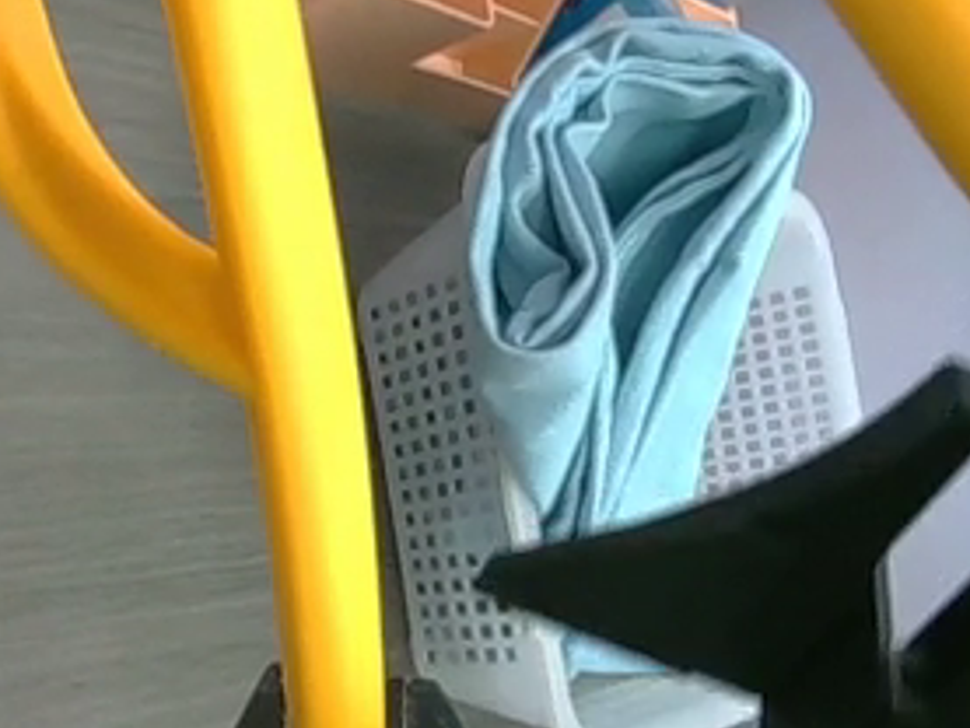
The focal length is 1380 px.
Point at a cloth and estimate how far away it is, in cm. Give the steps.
Position in the image: (639, 173)
Endpoints: (535, 497), (684, 23)
Size in pixels = √((684 − 535)² + (497 − 23)²) = 497 px
Physical size ≈ 19.0 cm
Depth = focal length × physical size / size in pixels = 1380 × 19.0 / 497 = 52.8 cm
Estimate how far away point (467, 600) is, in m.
0.582
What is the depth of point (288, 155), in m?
0.087
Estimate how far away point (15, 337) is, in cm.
49.3
